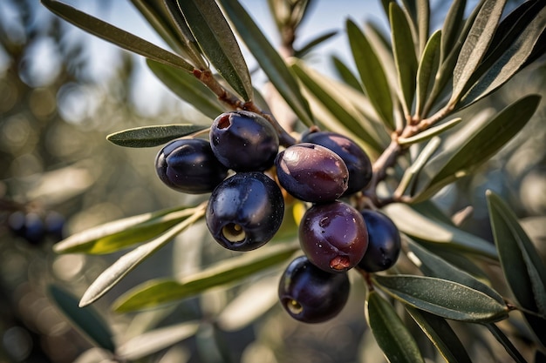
How much is the distance from the olive cluster at 264,205 to the dark purple olive at 245,211 (cm)?
0.5
I need the width of the dark purple olive at 245,211. Use cm.
1.9
Length of the olive cluster at 264,205 (longest side) (cm)?
5.7
